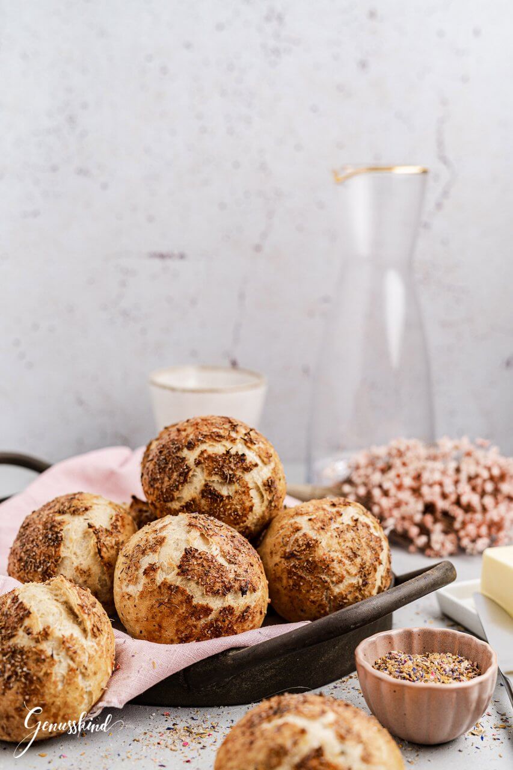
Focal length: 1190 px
| the small pink bowl located at (427, 698) est. width | 0.065 m. |
| width across the seeded bread roll located at (189, 582) | 0.079 m. |
| d(the seeded bread roll located at (189, 582), the small pink bowl located at (427, 698)) | 0.131 m. |
| real length of the glass carafe located at (373, 325) | 0.250 m. |
